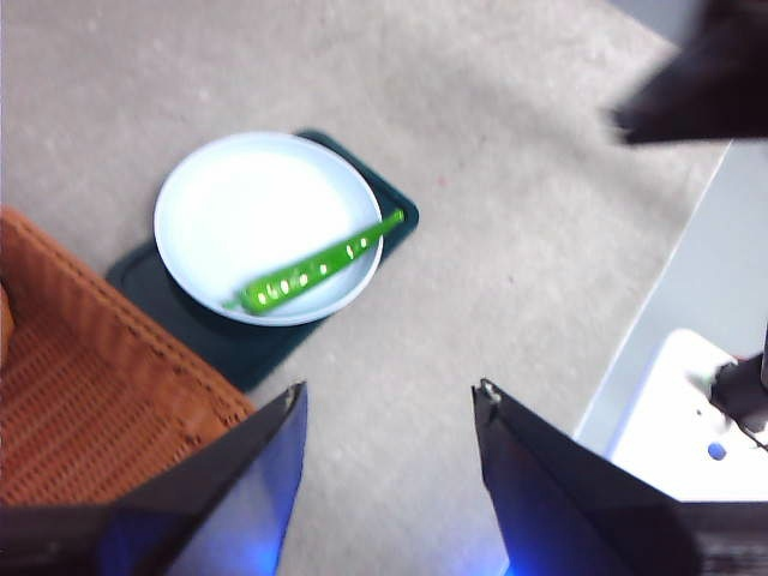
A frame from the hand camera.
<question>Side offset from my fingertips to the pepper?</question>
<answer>left: 0.069m</answer>
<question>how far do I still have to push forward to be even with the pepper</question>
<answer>0.362m</answer>
